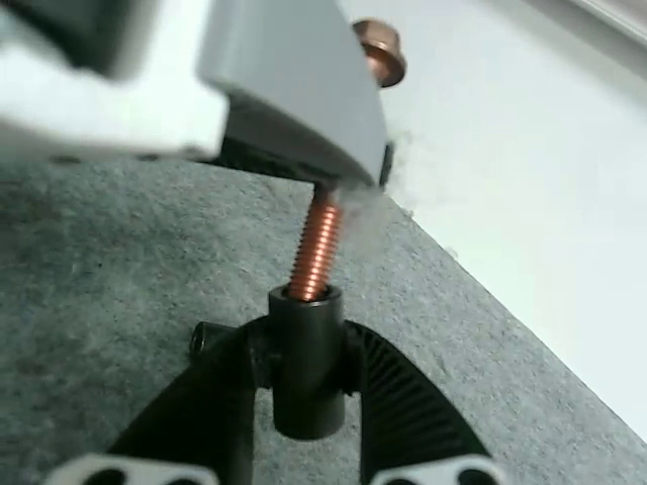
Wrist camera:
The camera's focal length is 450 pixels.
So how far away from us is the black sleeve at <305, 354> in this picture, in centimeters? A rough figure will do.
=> 11 cm from the camera.
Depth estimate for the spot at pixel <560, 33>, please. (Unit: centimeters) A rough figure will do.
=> Roughly 38 cm from the viewpoint.
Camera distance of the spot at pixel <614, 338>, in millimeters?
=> Roughly 386 mm from the viewpoint.
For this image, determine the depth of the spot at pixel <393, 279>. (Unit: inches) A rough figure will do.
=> It's roughly 14 in from the lens.
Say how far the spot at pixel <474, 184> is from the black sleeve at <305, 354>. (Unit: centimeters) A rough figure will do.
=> Just about 37 cm.
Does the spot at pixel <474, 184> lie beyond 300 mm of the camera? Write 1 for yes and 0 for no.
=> 1
